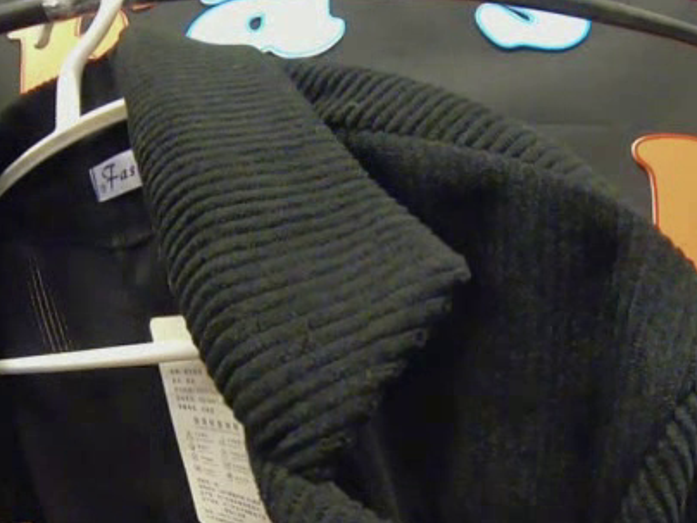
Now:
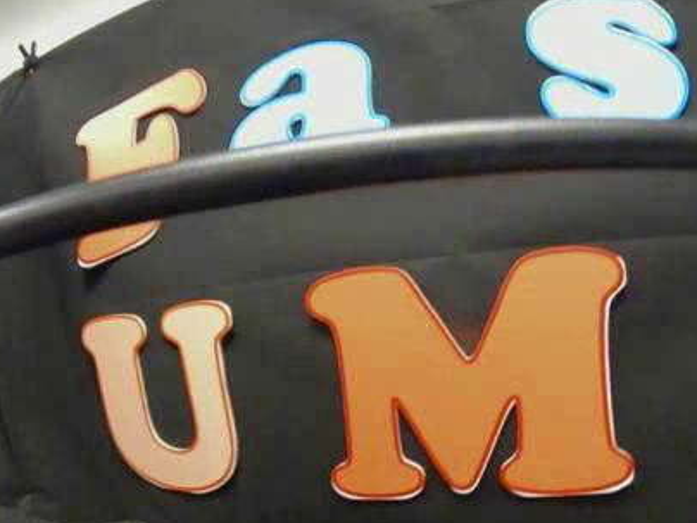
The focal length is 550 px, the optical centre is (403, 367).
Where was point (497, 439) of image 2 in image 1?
hidden
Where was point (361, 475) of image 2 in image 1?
hidden
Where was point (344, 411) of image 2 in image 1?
hidden
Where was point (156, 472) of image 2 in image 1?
hidden
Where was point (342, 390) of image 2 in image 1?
hidden
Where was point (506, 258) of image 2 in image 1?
hidden
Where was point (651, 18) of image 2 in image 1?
out of view
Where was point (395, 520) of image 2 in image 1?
hidden
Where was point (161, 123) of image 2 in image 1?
hidden
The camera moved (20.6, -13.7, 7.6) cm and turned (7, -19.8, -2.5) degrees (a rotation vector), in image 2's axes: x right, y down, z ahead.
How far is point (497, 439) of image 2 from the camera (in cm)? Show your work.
Match in image 1: hidden, so can't triangulate
Depth by eye ~ 66.3 cm
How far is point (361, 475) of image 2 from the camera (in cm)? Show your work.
Match in image 1: hidden, so can't triangulate
Depth by eye ~ 71.4 cm
